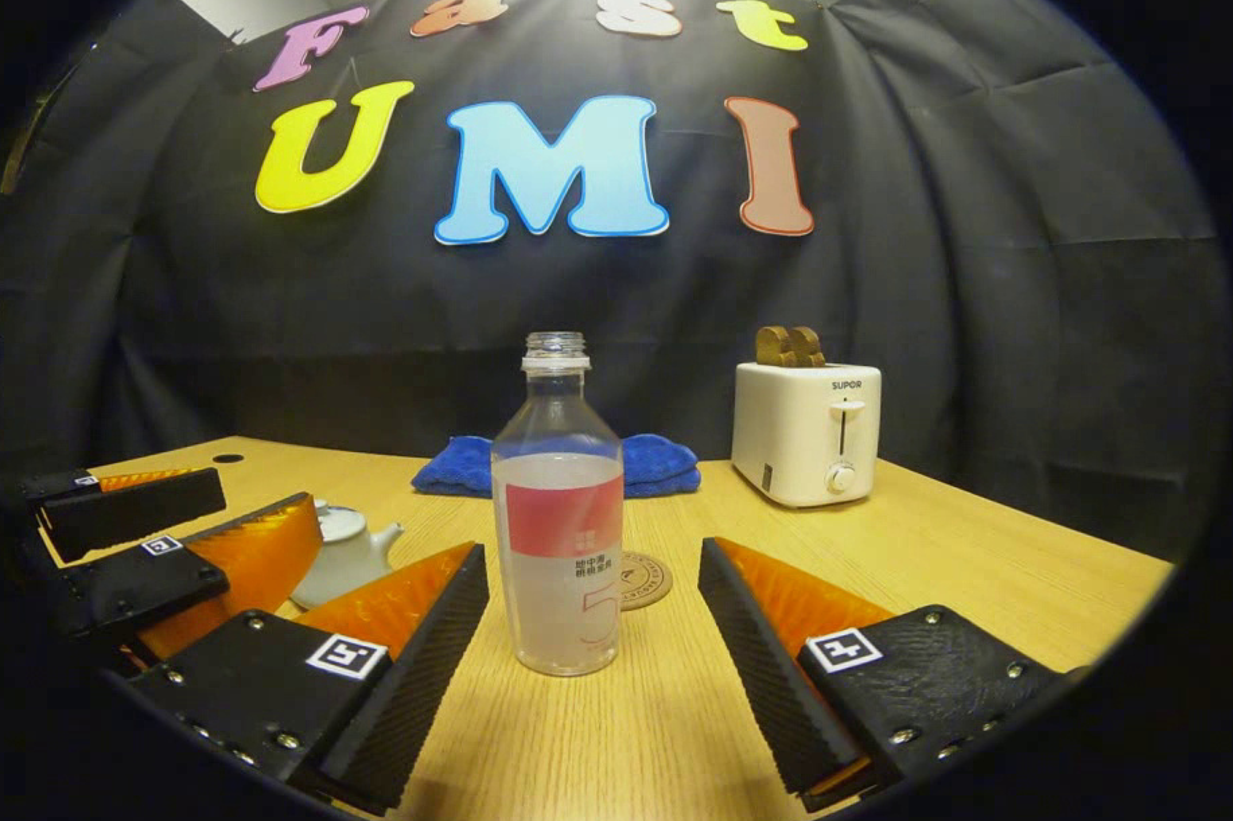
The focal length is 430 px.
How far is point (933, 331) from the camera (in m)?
0.618
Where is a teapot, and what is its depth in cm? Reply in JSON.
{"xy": [349, 564], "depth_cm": 18.9}
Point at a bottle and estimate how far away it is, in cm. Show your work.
Location: (559, 446)
Edges: (494, 503), (621, 503)
Apparent size = 621 - 494 = 127 px
Real size ≈ 5.4 cm
Distance from the camera = focal length · real size / apparent size = 430 · 5.4 / 127 = 18.3 cm
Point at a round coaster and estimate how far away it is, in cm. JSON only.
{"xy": [648, 578], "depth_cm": 28.9}
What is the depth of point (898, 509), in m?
0.357
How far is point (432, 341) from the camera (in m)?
0.632
